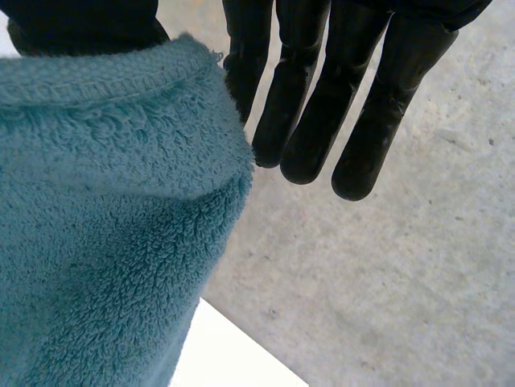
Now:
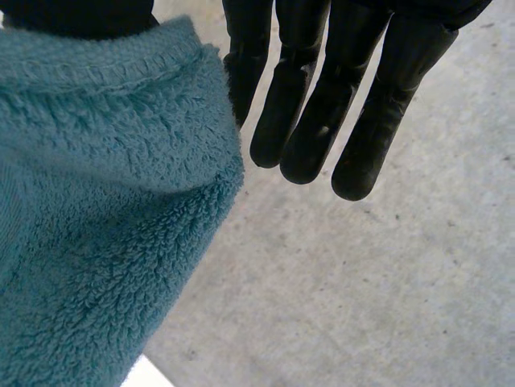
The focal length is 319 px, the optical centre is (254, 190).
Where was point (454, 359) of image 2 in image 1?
out of view
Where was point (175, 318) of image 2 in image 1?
[252, 280]
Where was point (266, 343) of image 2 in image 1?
[351, 297]
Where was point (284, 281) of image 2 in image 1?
[362, 230]
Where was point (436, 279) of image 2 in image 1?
out of view
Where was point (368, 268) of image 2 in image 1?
[459, 204]
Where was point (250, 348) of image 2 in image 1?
[334, 303]
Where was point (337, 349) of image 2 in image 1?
[432, 296]
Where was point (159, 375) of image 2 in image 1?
[244, 336]
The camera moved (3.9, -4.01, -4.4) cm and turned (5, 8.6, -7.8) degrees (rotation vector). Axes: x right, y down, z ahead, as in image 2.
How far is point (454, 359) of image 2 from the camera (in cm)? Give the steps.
Same point in image 1: out of view, so can't triangulate
Estimated depth: about 62.2 cm
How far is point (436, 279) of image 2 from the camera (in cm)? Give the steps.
Same point in image 1: out of view, so can't triangulate
Estimated depth: about 64.8 cm
